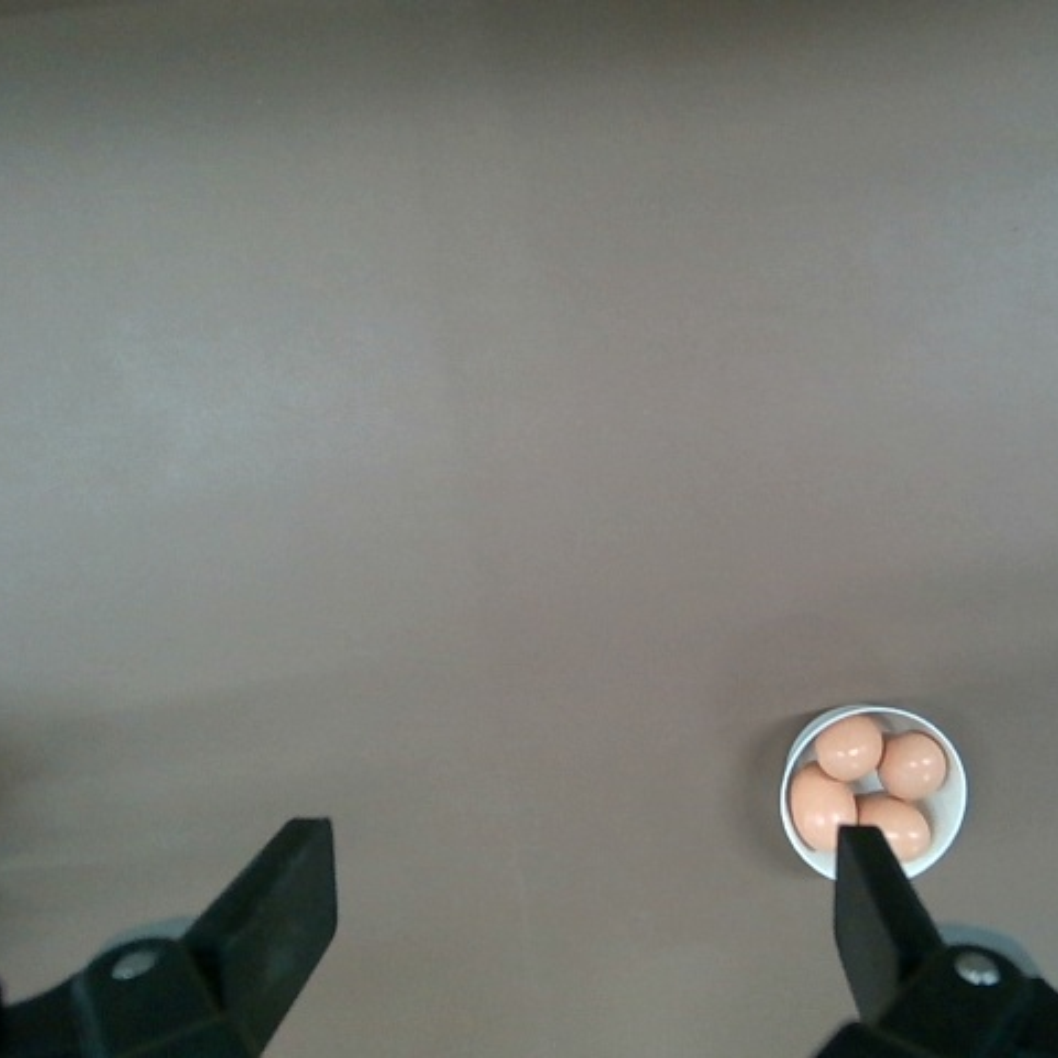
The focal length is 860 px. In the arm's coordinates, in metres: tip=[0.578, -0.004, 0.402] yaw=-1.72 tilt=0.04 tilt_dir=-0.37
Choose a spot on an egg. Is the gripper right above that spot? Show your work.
Egg: at (823, 803)
Spot straight below the gripper: (621, 579)
Gap right in the picture ~ 0.124 m
Gap up in the picture ~ -0.137 m
Picture right, in the arm's axes = (cos(yaw), sin(yaw)) = (cos(-1.72), sin(-1.72)) = (-0.149, -0.989)
Picture up, in the arm's axes = (-sin(yaw), cos(yaw)) = (0.989, -0.149)
Move = gap right * picture right + gap up * picture up = 0.124 * (-0.149, -0.989) + (-0.137) * (0.989, -0.149) = (-0.154, -0.102) m
Goal = tip + move = (0.578, -0.004) + (-0.154, -0.102) = (0.424, -0.106) m
Length of the move = sqrt((-0.154)**2 + (-0.102)**2) = 0.185 m
Lined up (within 0.02 m)? 0.185 >= 0.02, so no
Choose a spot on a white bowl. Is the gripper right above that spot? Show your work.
White bowl: at (944, 805)
Spot straight below the gripper: (621, 579)
Gap right in the picture ~ 0.203 m
Gap up in the picture ~ -0.144 m
Picture right, in the arm's axes = (cos(yaw), sin(yaw)) = (cos(-1.72), sin(-1.72)) = (-0.149, -0.989)
Picture up, in the arm's axes = (-sin(yaw), cos(yaw)) = (0.989, -0.149)
Move = gap right * picture right + gap up * picture up = 0.203 * (-0.149, -0.989) + (-0.144) * (0.989, -0.149) = (-0.173, -0.179) m
Goal = tip + move = (0.578, -0.004) + (-0.173, -0.179) = (0.405, -0.183) m
Length of the move = sqrt((-0.173)**2 + (-0.179)**2) = 0.249 m
Lined up (within 0.02 m)? 0.249 >= 0.02, so no
